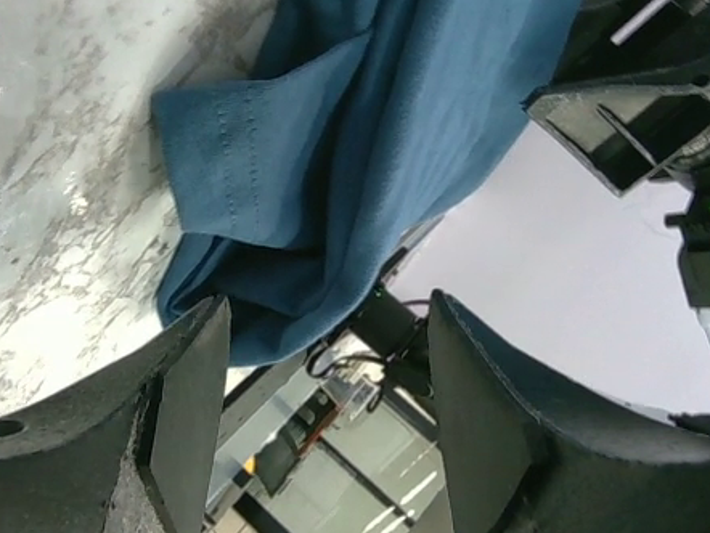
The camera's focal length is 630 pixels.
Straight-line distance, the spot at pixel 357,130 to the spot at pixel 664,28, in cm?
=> approx 26.3 cm
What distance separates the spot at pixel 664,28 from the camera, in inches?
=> Maybe 13.2 in.
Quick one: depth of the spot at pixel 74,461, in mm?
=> Around 61 mm.
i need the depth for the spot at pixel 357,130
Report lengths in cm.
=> About 15.6 cm.
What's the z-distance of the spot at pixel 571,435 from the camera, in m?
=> About 0.068 m.
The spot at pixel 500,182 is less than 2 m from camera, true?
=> Yes.
